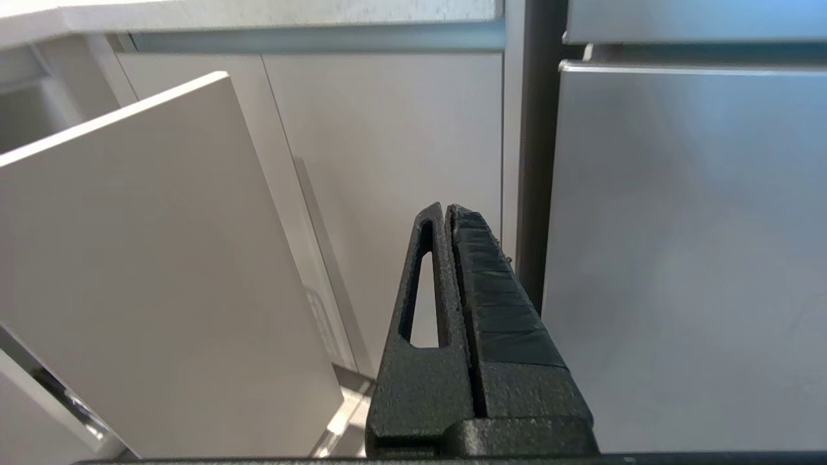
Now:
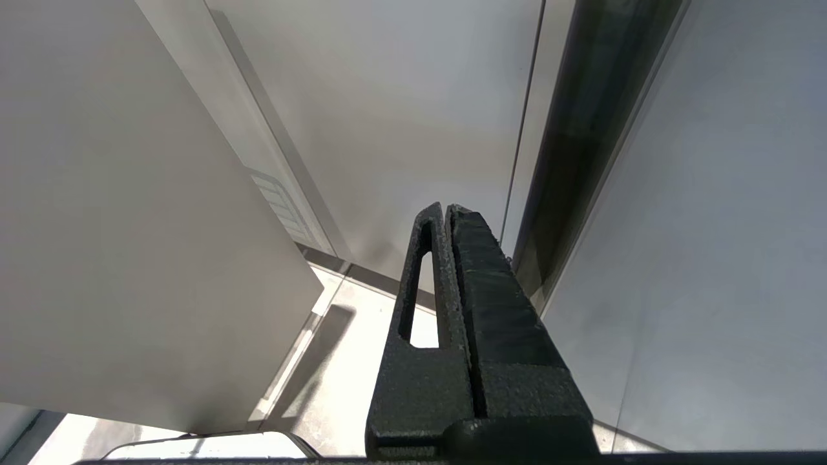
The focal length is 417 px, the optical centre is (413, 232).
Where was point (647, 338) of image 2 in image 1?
[623, 392]
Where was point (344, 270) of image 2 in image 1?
[363, 390]
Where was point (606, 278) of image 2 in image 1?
[572, 326]
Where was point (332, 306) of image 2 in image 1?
[349, 425]
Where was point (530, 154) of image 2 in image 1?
[510, 246]
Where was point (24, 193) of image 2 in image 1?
[166, 255]
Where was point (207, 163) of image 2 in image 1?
[273, 260]
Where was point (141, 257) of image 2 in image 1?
[215, 323]
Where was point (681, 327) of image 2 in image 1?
[642, 370]
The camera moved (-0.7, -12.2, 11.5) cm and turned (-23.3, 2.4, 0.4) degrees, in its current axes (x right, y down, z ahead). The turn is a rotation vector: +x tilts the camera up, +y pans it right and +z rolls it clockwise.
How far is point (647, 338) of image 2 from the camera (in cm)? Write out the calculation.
Match in image 1: (623, 392)
Lens distortion: small
Corrected for the turn = (623, 392) rotated by (23.3, -2.4, -0.4) degrees = (589, 213)
Parallax in y = 213 - 338 = -125 px
Pixels from centre = 213 - 232 = -19 px
Depth = (focal length · move down - pixels from centre · move ahead) / parallax = (417 · (-12.2) - (-19) · 11.5) / (-125) = (-5087.4 - (-218.5)) / (-125) = -4868.9 / (-125) = 39.0 cm
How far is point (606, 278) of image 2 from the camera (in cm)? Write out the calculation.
Match in image 1: (572, 326)
Lens distortion: small
Corrected for the turn = (572, 326) rotated by (23.3, -2.4, -0.4) degrees = (551, 153)
Parallax in y = 153 - 278 = -125 px
Pixels from centre = 153 - 232 = -79 px
Depth = (focal length · move down - pixels from centre · move ahead) / parallax = (417 · (-12.2) - (-79) · 11.5) / (-125) = (-5087.4 - (-908.5)) / (-125) = -4178.9 / (-125) = 33.4 cm
